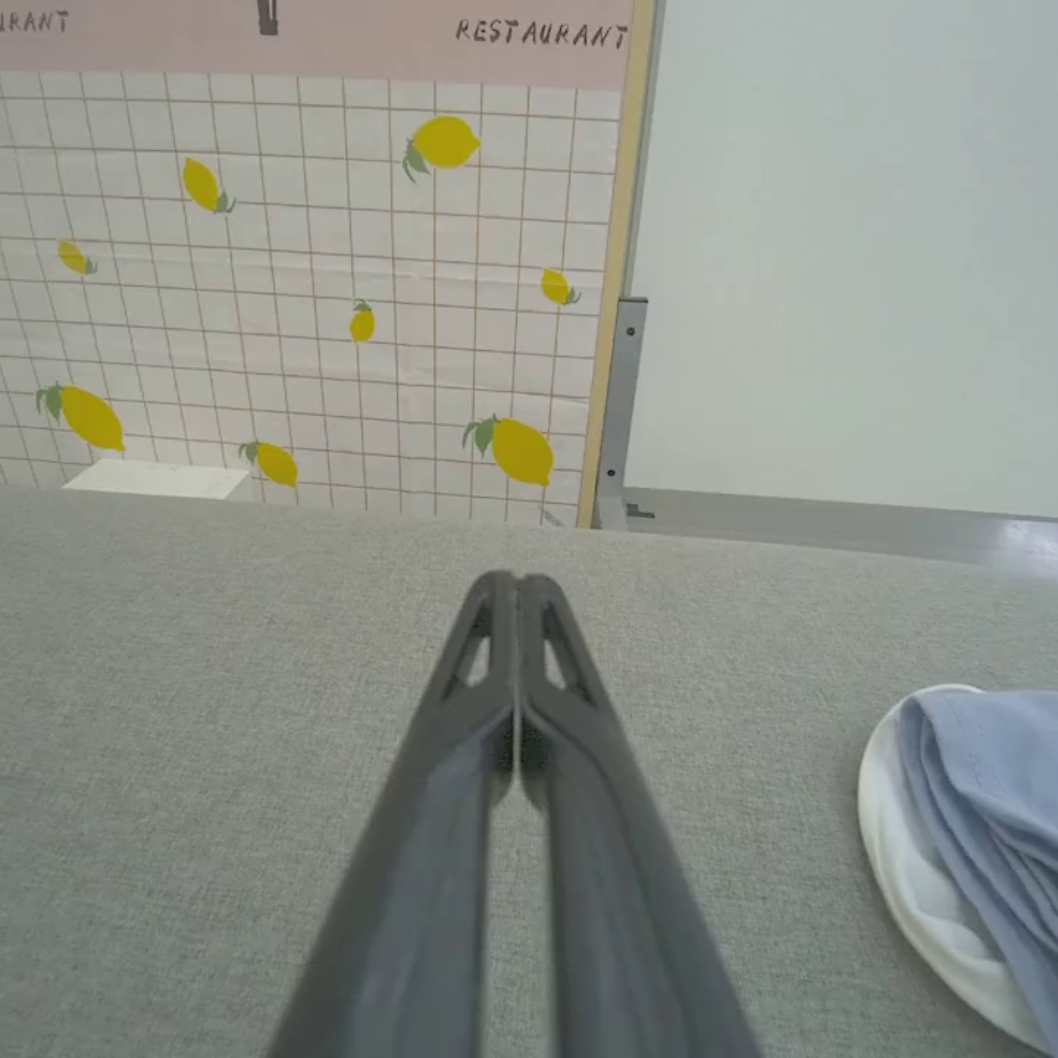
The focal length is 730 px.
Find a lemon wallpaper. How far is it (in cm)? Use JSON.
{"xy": [37, 274], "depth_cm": 90.2}
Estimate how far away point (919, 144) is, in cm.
89.5
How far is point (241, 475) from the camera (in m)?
1.01
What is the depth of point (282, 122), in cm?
79.0
